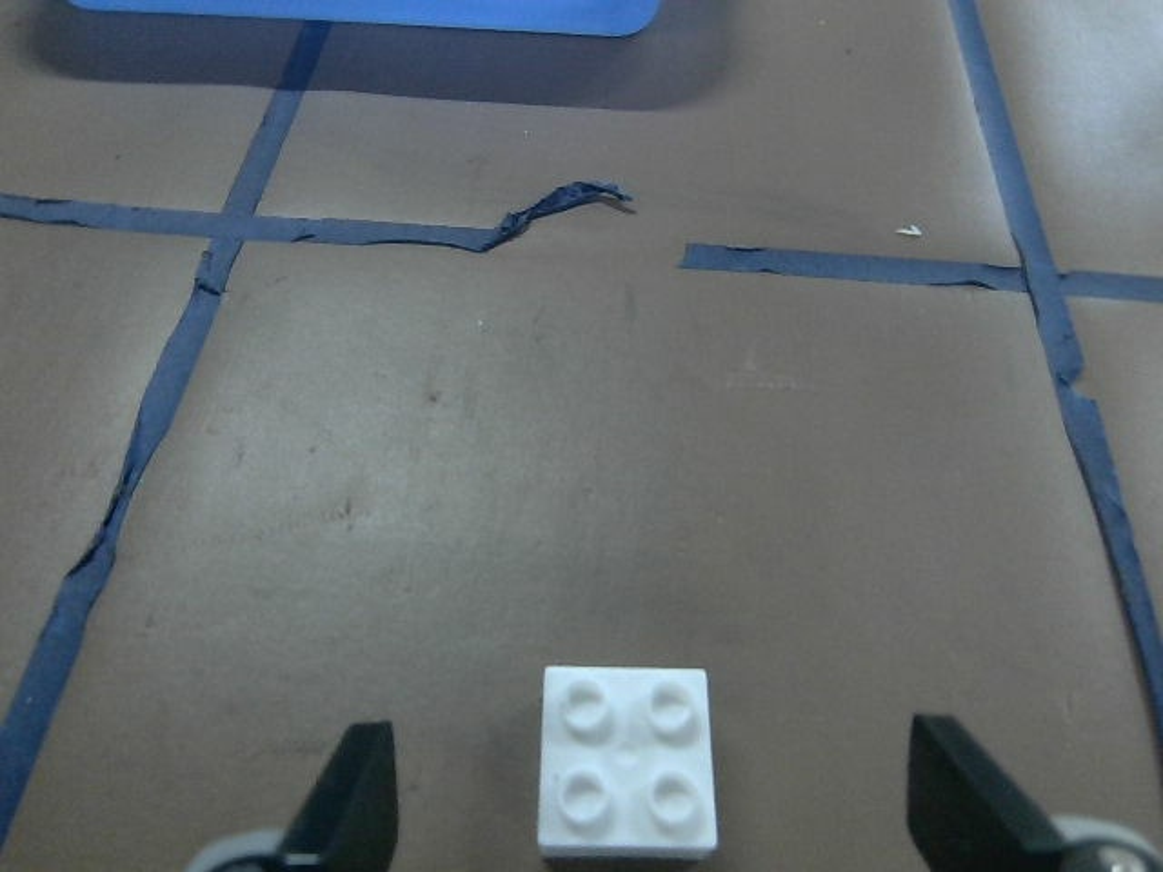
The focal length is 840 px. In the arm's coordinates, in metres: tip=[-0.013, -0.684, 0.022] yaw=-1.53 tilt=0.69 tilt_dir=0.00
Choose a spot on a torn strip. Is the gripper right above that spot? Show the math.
Torn strip: at (546, 209)
Spot straight below the gripper: (649, 746)
Gap right in the image ~ -0.023 m
Gap up in the image ~ 0.160 m
Image right, in the arm's axes = (cos(yaw), sin(yaw)) = (cos(-1.53), sin(-1.53)) = (0.041, -0.999)
Image up, in the arm's axes = (-sin(yaw), cos(yaw)) = (0.999, 0.041)
Move = gap right * image right + gap up * image up = -0.023 * (0.041, -0.999) + 0.160 * (0.999, 0.041) = (0.159, 0.030) m
New position = tip + move = (-0.013, -0.684) + (0.159, 0.030) = (0.146, -0.654) m
Length of the move = sqrt(0.159**2 + 0.030**2) = 0.162 m
Lined up (within 0.02 m)? 0.162 >= 0.02, so no
